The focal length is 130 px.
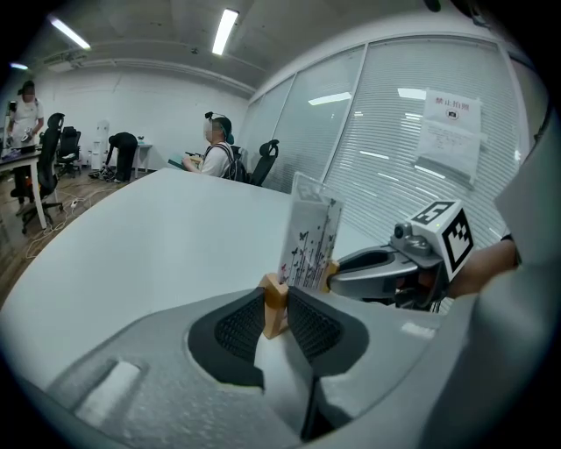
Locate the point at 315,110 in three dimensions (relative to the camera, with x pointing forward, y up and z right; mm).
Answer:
(1075, 1144, 356)

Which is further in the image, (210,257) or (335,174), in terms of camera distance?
(335,174)

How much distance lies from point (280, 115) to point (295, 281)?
86.88 inches

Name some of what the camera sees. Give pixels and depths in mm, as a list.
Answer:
- printed card (308, 238): 110 mm

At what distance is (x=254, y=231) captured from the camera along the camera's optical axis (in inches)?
12.70

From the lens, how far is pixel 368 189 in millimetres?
705

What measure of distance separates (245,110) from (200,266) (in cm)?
449.1

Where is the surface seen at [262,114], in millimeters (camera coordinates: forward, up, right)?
(2129, 2106, -335)

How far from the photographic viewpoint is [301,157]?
47.80 inches

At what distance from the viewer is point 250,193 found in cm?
65.2

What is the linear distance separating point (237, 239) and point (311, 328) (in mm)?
223

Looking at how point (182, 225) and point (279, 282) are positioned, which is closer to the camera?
point (279, 282)

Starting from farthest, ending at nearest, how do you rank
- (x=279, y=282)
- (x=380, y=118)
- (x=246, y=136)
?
(x=246, y=136), (x=380, y=118), (x=279, y=282)

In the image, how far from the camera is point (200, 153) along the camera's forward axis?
9.800 feet

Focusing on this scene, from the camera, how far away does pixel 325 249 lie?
0.13 m

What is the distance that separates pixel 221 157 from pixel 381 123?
3.813 feet

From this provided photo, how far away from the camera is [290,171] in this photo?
1.35m

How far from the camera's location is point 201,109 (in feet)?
8.35
